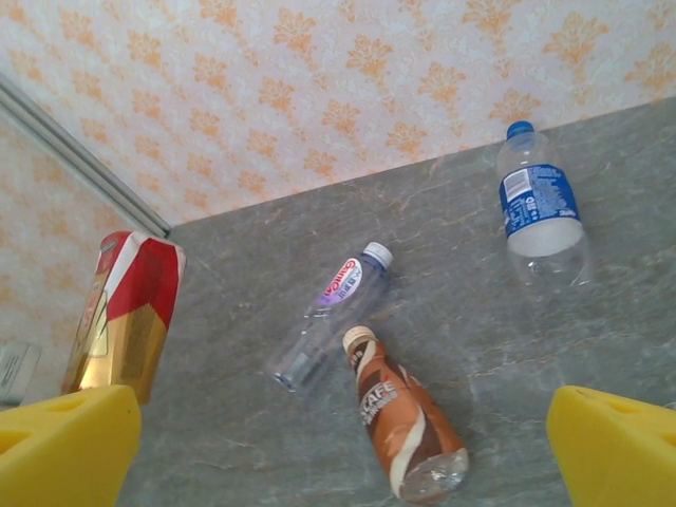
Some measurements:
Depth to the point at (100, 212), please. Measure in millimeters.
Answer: 783 millimeters
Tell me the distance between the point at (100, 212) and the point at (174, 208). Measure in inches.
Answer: 5.2 inches
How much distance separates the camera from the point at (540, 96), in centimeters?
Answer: 48.3 centimeters
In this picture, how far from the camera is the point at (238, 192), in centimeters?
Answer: 74.0 centimeters
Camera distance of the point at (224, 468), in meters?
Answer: 0.416 meters
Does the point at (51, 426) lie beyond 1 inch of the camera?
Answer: yep
